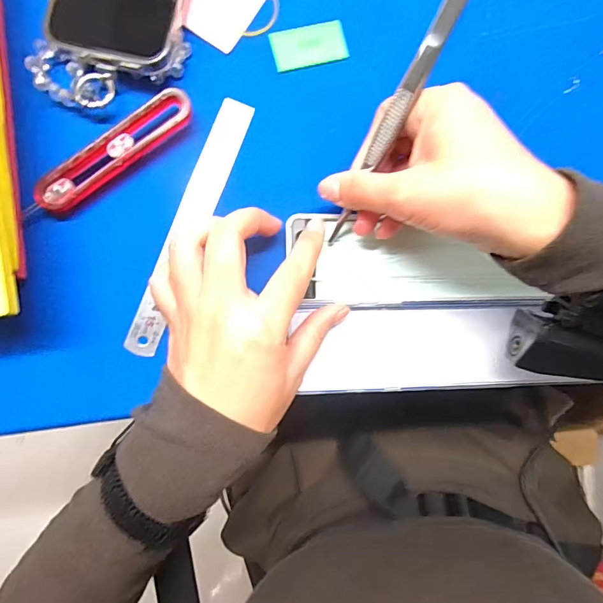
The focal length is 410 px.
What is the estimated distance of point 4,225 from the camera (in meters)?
0.212

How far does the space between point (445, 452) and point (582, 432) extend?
2.377 ft

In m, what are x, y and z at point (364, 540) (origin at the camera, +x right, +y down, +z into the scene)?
(0.042, 0.157, 0.271)

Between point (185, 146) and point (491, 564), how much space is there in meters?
0.313

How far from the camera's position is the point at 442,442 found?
0.418 m

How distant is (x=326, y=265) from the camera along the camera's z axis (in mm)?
267

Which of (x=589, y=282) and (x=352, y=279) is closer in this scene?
(x=589, y=282)

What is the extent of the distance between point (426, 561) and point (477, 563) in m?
0.029

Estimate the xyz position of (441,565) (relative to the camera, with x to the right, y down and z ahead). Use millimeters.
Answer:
(81, 153, 240)

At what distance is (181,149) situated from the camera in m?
0.270

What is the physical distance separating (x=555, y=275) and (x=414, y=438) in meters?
0.278

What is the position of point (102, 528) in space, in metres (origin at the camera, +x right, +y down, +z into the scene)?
(-0.109, 0.124, 0.226)

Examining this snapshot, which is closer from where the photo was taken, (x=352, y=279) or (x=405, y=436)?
(x=352, y=279)

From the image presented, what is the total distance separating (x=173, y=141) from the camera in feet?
0.865

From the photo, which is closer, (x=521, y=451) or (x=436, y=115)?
(x=436, y=115)

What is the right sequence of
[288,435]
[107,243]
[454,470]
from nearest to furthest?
1. [107,243]
2. [454,470]
3. [288,435]

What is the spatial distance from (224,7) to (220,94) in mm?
57

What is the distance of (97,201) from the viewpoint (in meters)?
0.263

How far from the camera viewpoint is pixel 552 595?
0.211m

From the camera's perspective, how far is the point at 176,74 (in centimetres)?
26.4

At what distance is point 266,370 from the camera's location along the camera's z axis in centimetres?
20.5

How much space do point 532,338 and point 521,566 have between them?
128 millimetres

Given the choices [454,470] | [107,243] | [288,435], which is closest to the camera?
[107,243]
